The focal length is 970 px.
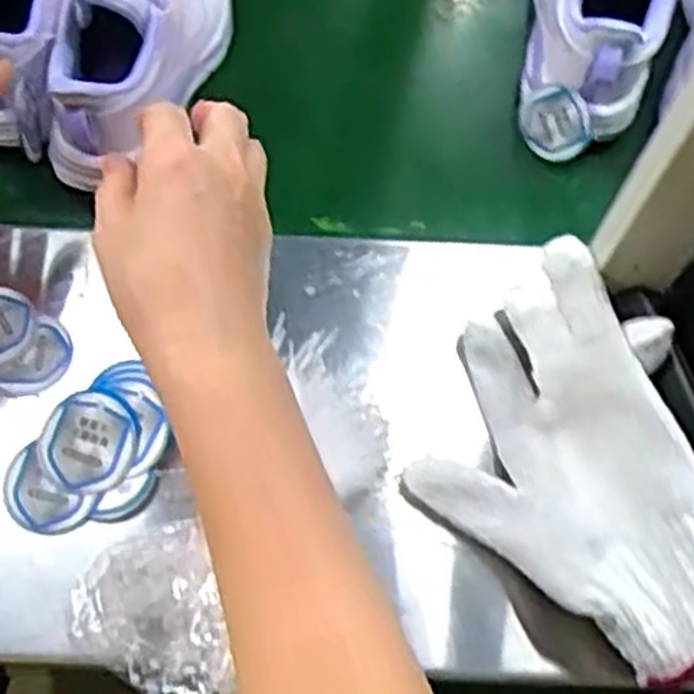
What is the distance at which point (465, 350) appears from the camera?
1.763ft

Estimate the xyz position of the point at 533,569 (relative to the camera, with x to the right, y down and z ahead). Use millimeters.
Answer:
(87, 104, 466)

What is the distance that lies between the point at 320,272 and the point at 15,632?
24.2 centimetres

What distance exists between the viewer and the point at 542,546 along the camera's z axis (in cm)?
46.8

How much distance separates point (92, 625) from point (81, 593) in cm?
1.6

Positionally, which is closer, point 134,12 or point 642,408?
point 642,408

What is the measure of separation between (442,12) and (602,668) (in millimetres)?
460

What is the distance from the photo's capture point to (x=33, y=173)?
1.954 feet

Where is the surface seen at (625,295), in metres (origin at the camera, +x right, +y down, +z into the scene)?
(0.141, -0.026, 0.495)

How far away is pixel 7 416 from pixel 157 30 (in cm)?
22.9

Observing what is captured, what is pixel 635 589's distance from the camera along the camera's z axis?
44.9 centimetres

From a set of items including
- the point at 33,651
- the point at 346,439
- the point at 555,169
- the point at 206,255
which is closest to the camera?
the point at 206,255

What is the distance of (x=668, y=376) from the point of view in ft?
1.526

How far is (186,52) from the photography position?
568mm

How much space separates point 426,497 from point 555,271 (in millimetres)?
128

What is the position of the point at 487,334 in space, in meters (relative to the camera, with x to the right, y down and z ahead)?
(0.076, -0.007, 0.532)

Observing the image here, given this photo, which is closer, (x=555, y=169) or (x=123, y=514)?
(x=123, y=514)

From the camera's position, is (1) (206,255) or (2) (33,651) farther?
(2) (33,651)

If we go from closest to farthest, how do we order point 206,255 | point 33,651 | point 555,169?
point 206,255 < point 33,651 < point 555,169

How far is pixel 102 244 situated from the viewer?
371mm

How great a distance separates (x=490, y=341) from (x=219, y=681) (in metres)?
0.225

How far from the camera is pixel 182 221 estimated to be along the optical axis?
14.43 inches

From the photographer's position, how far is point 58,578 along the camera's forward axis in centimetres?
45.4
